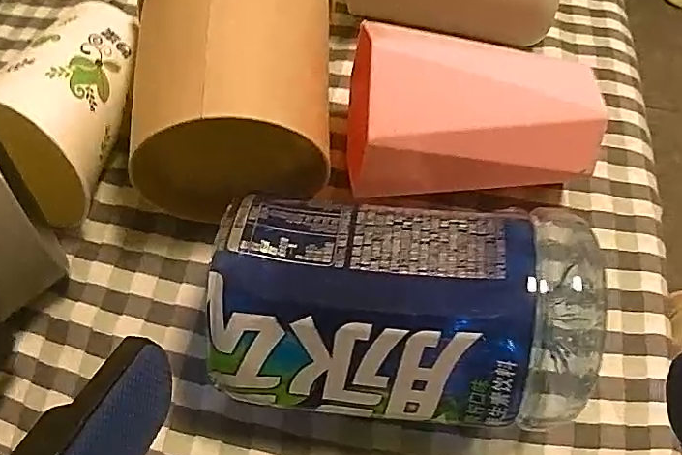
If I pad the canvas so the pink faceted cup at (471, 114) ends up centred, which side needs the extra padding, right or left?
right
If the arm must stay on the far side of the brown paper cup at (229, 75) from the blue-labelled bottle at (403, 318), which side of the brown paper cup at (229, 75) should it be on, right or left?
left
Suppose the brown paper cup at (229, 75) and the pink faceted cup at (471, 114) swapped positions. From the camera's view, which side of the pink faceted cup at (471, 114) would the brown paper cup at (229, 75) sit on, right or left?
right
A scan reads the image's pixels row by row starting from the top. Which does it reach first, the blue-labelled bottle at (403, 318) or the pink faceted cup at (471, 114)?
the pink faceted cup
